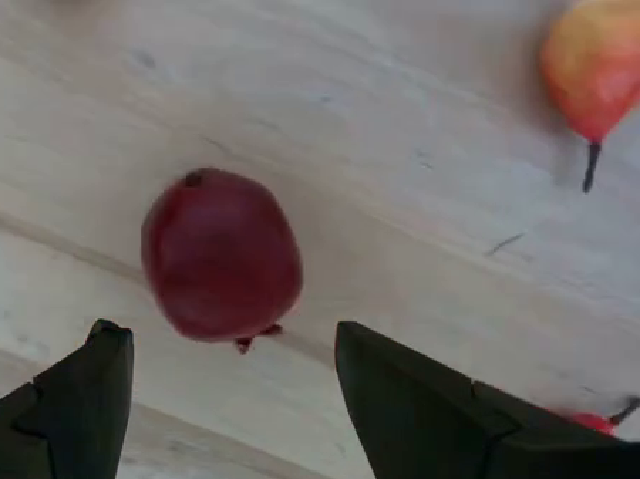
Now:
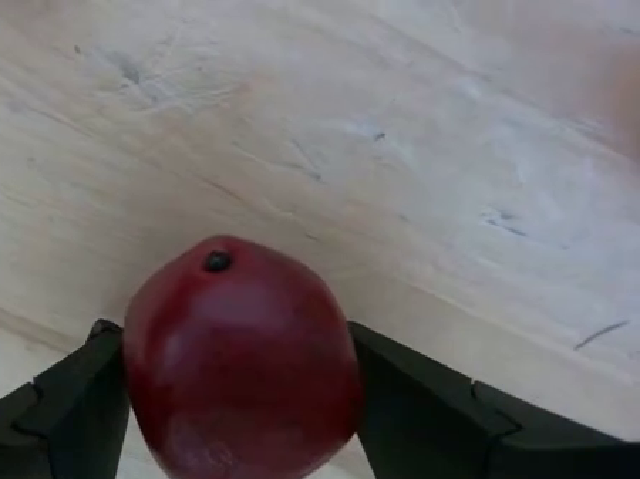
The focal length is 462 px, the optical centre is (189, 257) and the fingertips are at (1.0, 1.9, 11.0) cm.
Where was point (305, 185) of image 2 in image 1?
[271, 137]
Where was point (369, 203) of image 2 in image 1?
[319, 149]
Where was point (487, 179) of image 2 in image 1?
[403, 128]
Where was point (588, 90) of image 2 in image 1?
[467, 61]
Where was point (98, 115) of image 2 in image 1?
[126, 93]
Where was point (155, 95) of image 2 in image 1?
[165, 77]
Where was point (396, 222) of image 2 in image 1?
[341, 162]
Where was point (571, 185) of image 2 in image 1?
[467, 130]
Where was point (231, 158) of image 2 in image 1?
[218, 119]
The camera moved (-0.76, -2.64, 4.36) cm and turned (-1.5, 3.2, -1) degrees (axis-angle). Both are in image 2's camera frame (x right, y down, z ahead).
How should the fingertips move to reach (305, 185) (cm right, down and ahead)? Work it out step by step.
Same point in image 1: (271, 137)
Lens distortion: small
Without the rotation = (271, 137) rotated by (1.5, -3.2, 1) degrees = (247, 126)
Disparity in y = 126 - 185 = -59 px
Pixels from centre = 126 - 257 = -131 px
Depth = (focal length * move down - pixels from centre * move ahead) / disparity = (462 * (-2.64) - (-131) * 4.36) / (-59) = (-1219.68 - (-571.16)) / (-59) = -648.52 / (-59) = 11.0 cm
Right of the camera = (x - centre x) * depth / focal length = (305 - 189) * 11.0 / 462 = 2.8 cm
Down from the camera = (y - centre y) * depth / focal length = (185 - 257) * 11.0 / 462 = -1.7 cm
From the fingertips = (right, down, depth) - fingertips = (2.8, -1.7, 11.0) - (1.0, 1.9, 11.0) = (1.8, -3.6, 0.0) cm
Between the fingers? no
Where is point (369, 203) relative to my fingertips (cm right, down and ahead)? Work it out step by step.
Same point in image 1: (319, 149)
Lens distortion: small
Without the rotation = (319, 149) rotated by (1.5, -3.2, 1) degrees = (294, 140)
Disparity in x = 294 - 369 = -75 px
Pixels from centre = 294 - 189 = 105 px
Depth = (focal length * move right - pixels from centre * move ahead) / disparity = (462 * (-0.76) - 105 * 4.36) / (-75) = (-351.12 - 457.8) / (-75) = -808.92 / (-75) = 10.8 cm
Right of the camera = (x - centre x) * depth / focal length = (369 - 189) * 10.8 / 462 = 4.2 cm
Down from the camera = (y - centre y) * depth / focal length = (203 - 257) * 10.8 / 462 = -1.3 cm
From the fingertips = (right, down, depth) - fingertips = (4.2, -1.3, 10.8) - (1.0, 1.9, 11.0) = (3.2, -3.2, -0.2) cm
Between the fingers? no
